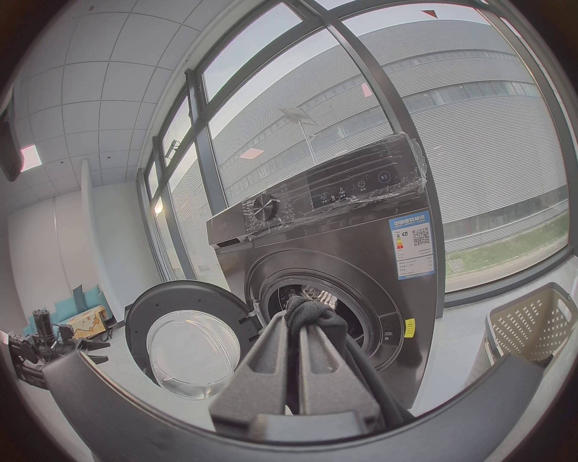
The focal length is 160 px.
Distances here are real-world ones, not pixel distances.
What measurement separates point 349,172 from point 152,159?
3757 mm

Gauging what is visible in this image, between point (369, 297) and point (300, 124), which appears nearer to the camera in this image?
point (369, 297)

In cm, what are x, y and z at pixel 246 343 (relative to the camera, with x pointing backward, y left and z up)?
(-42.7, 13.9, -36.6)

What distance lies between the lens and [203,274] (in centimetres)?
193.7

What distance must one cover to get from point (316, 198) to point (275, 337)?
0.802 feet

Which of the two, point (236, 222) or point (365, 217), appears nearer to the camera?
point (365, 217)

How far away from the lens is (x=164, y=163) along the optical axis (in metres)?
2.090

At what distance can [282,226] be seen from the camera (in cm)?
32.4

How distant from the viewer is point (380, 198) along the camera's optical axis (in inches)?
8.56

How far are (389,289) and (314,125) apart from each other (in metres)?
1.030

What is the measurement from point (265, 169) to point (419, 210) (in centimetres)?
113.2

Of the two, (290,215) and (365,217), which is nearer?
(365,217)

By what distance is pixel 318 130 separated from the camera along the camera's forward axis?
2.944 feet

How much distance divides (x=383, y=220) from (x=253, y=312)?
18.02 inches

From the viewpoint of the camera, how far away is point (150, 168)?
8.169ft

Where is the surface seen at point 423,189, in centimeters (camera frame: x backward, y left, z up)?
(-18.6, -19.9, 6.0)

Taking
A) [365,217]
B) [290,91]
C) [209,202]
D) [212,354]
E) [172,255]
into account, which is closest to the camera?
[365,217]

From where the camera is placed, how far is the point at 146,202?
8.559 feet

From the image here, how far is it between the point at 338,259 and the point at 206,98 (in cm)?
208.4

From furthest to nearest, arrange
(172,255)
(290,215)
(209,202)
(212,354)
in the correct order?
(172,255) > (209,202) > (212,354) > (290,215)

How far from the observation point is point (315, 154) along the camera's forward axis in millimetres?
939

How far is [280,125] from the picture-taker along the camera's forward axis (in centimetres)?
103.0

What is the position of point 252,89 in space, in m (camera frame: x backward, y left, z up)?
(-1.058, 0.330, 1.230)
